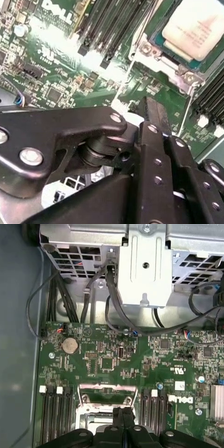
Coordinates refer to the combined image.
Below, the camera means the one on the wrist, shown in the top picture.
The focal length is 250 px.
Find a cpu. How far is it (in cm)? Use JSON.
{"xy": [200, 28], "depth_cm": 19.6}
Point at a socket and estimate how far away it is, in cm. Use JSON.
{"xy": [179, 75], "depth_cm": 22.0}
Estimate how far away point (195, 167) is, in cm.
11.4
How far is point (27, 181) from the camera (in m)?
0.07
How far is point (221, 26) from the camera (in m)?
0.20
